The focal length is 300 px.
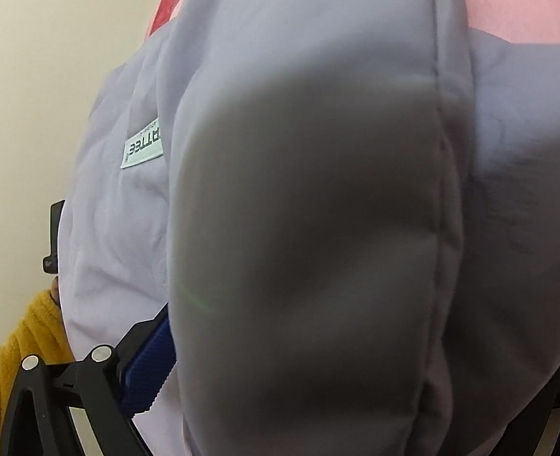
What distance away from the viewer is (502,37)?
0.227ft

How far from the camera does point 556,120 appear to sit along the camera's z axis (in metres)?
0.05

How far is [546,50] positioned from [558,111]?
0.03m

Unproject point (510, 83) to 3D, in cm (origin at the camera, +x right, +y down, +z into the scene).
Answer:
(7.1, -4.5, 6.4)

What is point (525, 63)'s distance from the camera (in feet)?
0.20

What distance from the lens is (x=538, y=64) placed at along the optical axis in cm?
5.7

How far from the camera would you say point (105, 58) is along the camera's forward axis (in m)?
0.77

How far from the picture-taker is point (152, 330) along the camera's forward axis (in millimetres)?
87

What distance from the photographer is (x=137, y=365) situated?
0.238ft

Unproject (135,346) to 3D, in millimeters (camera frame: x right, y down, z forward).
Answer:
(-45, 36, 79)

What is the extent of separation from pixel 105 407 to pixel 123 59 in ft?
3.64

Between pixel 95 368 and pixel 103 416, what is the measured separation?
20 mm

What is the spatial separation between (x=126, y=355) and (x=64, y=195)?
2.957 feet

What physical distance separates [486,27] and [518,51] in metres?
0.02

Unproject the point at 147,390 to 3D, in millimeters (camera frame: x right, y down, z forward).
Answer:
(-41, 48, 74)

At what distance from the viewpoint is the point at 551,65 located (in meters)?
0.05

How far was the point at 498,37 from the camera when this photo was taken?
0.227 ft
